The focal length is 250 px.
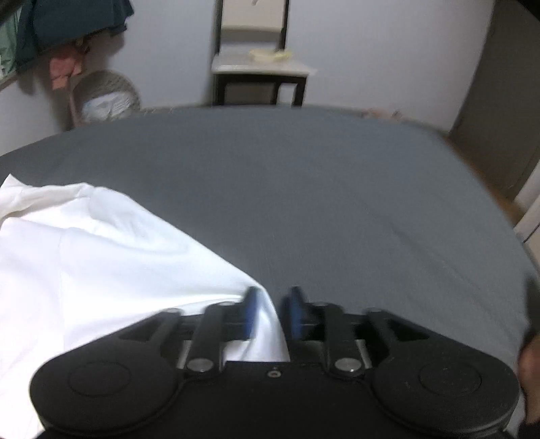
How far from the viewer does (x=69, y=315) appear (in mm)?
102

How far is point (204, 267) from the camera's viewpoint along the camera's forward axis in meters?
0.139

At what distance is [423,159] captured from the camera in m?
0.312

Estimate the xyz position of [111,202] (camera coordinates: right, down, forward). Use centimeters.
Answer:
(-12.1, -2.1, 15.7)

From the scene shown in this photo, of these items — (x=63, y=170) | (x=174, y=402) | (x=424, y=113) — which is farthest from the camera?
(x=424, y=113)

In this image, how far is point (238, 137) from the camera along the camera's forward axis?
0.291m

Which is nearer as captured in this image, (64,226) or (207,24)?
(64,226)

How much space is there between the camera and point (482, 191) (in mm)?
288

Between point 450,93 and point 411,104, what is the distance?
42.8cm

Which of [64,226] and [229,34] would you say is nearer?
[64,226]

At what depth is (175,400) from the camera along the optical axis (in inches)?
1.68

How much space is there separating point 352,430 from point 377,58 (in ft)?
5.777

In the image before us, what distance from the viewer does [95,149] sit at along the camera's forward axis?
0.850ft

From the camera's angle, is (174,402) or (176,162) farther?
(176,162)

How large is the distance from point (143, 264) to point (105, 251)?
2.9cm

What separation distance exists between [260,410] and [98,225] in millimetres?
160

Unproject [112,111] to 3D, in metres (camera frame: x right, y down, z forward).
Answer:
(-0.814, -0.595, 0.968)

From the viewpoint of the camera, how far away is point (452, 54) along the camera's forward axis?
1.173 metres

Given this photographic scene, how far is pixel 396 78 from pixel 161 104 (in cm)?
154.3

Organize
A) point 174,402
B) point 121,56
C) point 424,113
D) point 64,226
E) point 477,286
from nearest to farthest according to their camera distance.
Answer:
point 174,402 → point 64,226 → point 477,286 → point 121,56 → point 424,113

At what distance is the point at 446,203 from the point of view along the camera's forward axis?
250mm

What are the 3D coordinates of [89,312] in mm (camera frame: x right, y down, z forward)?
(-104, 46, 107)

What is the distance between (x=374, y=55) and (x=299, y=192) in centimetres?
156.8
